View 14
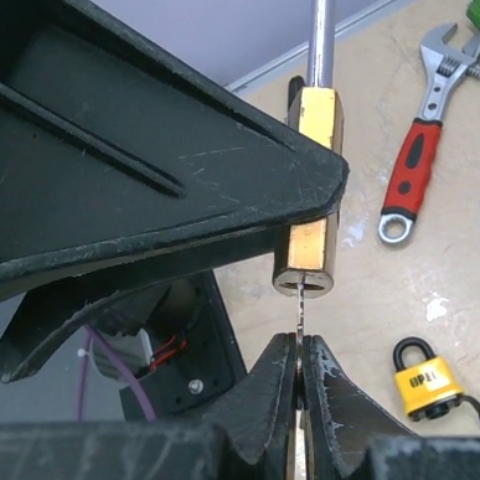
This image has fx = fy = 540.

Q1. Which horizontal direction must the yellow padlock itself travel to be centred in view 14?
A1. left

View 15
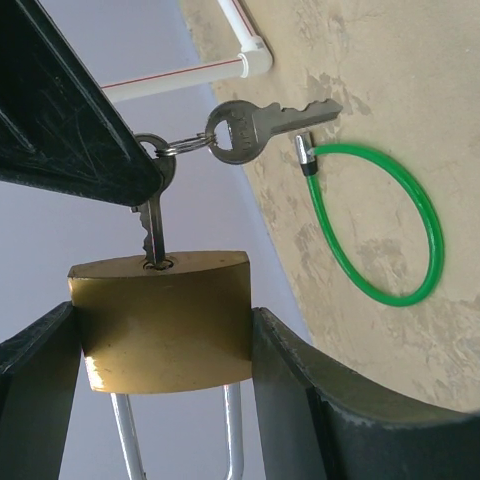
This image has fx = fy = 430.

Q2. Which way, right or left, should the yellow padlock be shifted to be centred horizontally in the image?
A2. right

